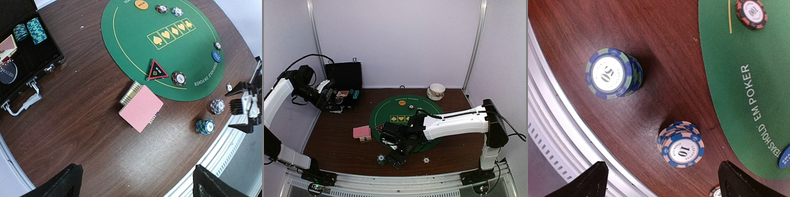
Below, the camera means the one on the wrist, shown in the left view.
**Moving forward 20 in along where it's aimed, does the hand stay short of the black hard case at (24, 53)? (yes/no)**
No.

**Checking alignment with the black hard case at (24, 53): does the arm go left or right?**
Going by the photo, left.

